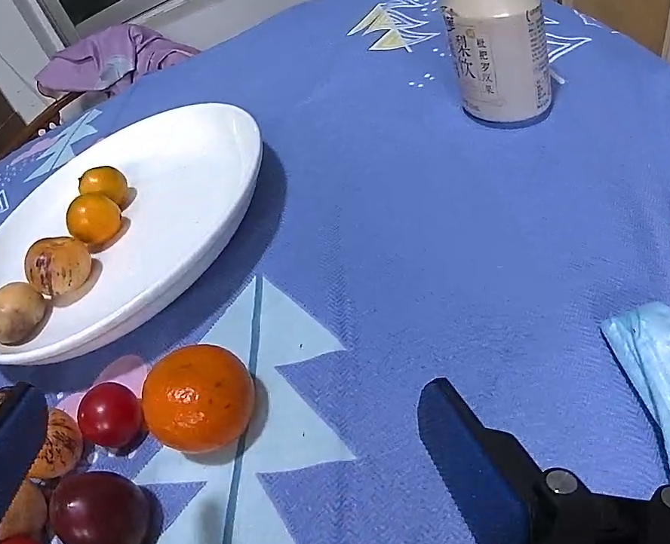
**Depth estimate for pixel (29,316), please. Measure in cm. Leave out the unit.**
24.3

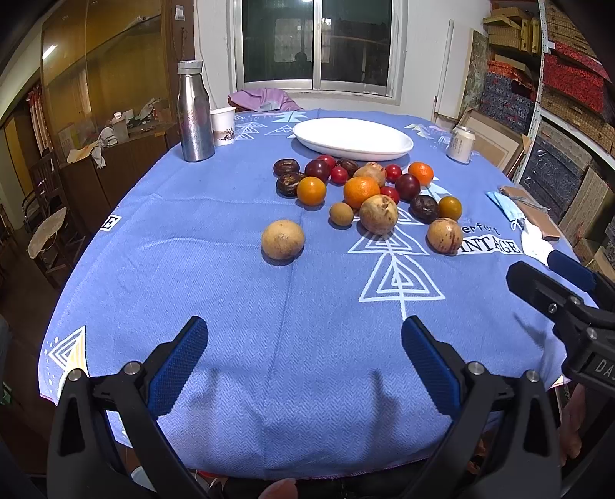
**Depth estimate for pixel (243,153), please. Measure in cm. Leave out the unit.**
44.0

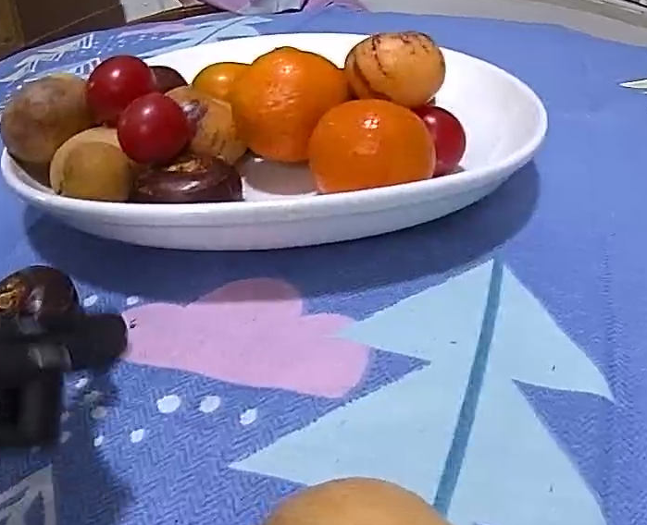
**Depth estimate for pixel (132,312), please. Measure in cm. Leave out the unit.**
19.0

